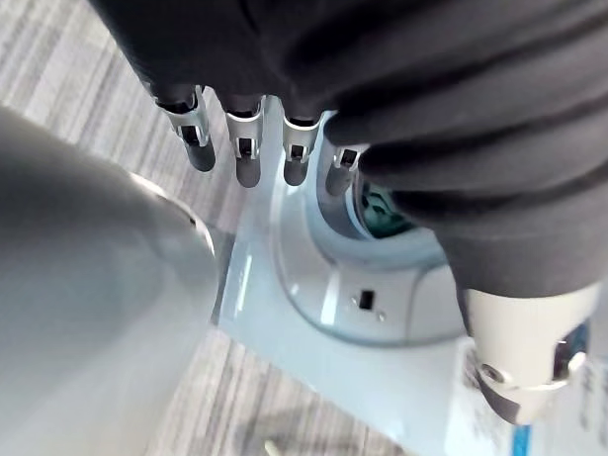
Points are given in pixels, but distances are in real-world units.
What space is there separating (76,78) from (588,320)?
780 millimetres

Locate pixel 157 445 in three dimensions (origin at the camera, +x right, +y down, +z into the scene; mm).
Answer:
(-257, 382, 520)

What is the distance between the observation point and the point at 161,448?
1.713 ft

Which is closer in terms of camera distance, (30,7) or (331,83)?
(331,83)

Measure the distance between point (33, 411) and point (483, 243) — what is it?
15.8 cm

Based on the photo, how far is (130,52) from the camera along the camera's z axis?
2.59 inches

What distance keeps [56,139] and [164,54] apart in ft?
0.253

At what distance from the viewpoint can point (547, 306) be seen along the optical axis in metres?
0.091

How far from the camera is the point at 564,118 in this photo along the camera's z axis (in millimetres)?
41

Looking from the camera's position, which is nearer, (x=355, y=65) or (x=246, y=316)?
(x=355, y=65)

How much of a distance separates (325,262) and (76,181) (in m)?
0.252

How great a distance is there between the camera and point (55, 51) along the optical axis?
1.858 feet

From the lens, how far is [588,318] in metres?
0.120

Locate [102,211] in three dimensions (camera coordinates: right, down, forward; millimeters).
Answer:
(-75, -6, 113)

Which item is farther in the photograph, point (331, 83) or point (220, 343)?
point (220, 343)

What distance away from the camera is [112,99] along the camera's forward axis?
0.594 metres

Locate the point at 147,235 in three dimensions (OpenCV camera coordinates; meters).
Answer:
(-0.071, 0.004, 0.138)

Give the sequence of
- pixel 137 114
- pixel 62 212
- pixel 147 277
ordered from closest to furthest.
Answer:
1. pixel 62 212
2. pixel 147 277
3. pixel 137 114

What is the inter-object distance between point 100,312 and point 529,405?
25.5 centimetres

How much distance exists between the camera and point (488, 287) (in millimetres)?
85

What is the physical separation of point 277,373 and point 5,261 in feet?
2.085

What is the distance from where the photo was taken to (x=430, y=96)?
0.044 metres

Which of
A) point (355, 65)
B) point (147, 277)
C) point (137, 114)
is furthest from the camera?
point (137, 114)
